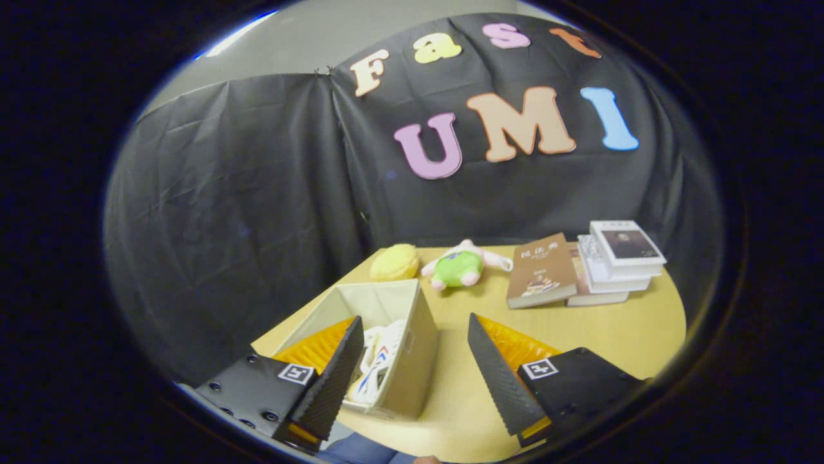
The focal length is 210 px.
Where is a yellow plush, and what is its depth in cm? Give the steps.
Location: (394, 261)
Edge pixels: (371, 265), (419, 260)
Size in pixels = sqrt((419 - 371)^2 + (265 - 260)^2) = 48 px
True size ≈ 15.7 cm
Depth = focal length * true size / size in pixels = 210 * 15.7 / 48 = 68.7 cm
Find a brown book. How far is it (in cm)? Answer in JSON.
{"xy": [541, 270], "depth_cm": 45.3}
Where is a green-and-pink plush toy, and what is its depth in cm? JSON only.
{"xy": [460, 266], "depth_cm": 53.0}
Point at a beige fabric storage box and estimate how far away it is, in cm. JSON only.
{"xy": [418, 348], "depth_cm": 27.9}
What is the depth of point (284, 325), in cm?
50.8
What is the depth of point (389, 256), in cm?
68.3
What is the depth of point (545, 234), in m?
0.788
